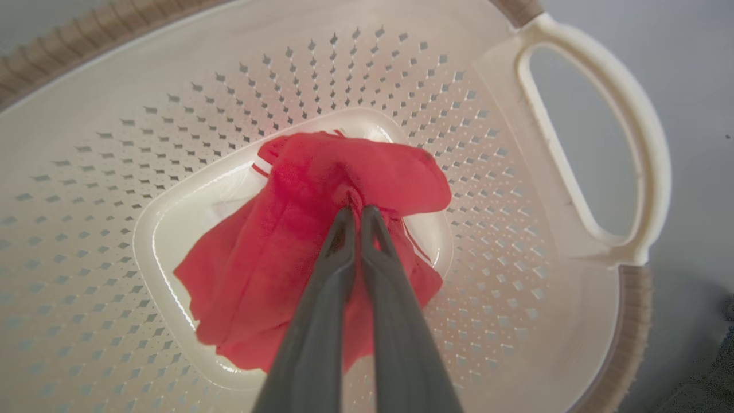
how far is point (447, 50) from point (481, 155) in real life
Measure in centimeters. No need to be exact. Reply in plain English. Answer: A straight line from point (481, 155) to point (447, 50) would be 7 cm long.
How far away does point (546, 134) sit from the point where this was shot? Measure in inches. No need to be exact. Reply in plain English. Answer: In this image, the depth of point (546, 134) is roughly 6 in.
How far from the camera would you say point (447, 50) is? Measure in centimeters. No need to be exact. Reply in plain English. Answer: Along the camera's viewing axis, point (447, 50) is 16 cm out.
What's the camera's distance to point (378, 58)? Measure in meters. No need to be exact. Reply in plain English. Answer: The estimated depth of point (378, 58) from the camera is 0.18 m.
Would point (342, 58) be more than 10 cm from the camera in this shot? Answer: yep
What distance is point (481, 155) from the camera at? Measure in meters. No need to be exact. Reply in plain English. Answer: Point (481, 155) appears at a camera distance of 0.20 m.
